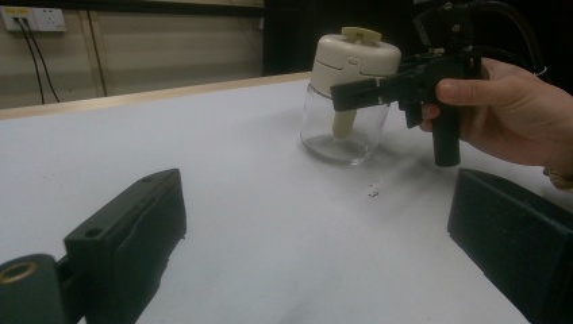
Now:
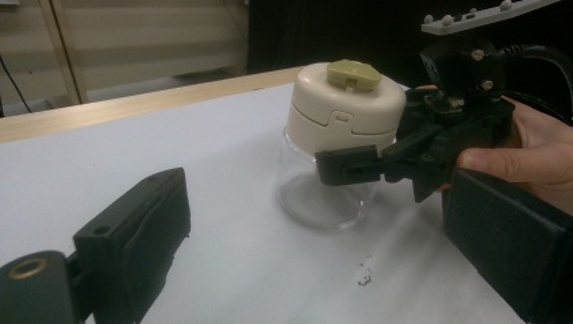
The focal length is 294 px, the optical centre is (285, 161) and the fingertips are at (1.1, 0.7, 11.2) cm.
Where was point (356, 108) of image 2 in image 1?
[363, 54]
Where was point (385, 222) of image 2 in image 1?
[390, 164]
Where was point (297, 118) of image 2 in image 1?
[319, 68]
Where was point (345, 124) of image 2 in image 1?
[355, 67]
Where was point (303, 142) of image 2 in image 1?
[323, 86]
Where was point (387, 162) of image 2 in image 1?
[382, 87]
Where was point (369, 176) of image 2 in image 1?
[370, 99]
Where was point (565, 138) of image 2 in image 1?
[521, 75]
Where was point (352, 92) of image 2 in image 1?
[360, 44]
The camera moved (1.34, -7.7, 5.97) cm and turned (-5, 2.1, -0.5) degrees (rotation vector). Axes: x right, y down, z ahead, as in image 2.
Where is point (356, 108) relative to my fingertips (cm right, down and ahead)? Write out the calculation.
Same point in image 1: (363, 54)
Lens distortion: small
Without the rotation = (363, 54) rotated by (5, -2.1, 0.5) degrees = (355, 26)
Shift in y = 26 - 108 = -82 px
Pixels from centre = 26 - 161 = -135 px
Depth = (focal length × move down - pixels from centre × move ahead) / shift = (294 × (-7.7) - (-135) × 5.97) / (-82) = (-2263.8 - (-805.95)) / (-82) = -1457.85 / (-82) = 17.8 cm
Right of the camera = (x - centre x) × depth / focal length = (356 - 285) × 17.8 / 294 = 4.3 cm
Down from the camera = (y - centre y) × depth / focal length = (108 - 161) × 17.8 / 294 = -3.2 cm
From the fingertips = (right, down, depth) - fingertips = (4.3, -3.2, 17.8) - (1.1, 0.7, 11.2) = (3.2, -3.9, 6.6) cm
Would the fingertips close on that exact spot? no
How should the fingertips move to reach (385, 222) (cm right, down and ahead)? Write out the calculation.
Same point in image 1: (390, 164)
Lens distortion: small
Without the rotation = (390, 164) rotated by (5, -2.1, 0.5) degrees = (378, 139)
Shift in y = 139 - 222 = -83 px
Pixels from centre = 139 - 161 = -22 px
Depth = (focal length × move down - pixels from centre × move ahead) / shift = (294 × (-7.7) - (-22) × 5.97) / (-83) = (-2263.8 - (-131.34)) / (-83) = -2132.46 / (-83) = 25.7 cm
Right of the camera ≈ 8.9 cm
Down from the camera ≈ 5.3 cm
From the fingertips = (right, down, depth) - fingertips = (8.9, 5.3, 25.7) - (1.1, 0.7, 11.2) = (7.8, 4.6, 14.5) cm
Would the fingertips close on that exact spot? no
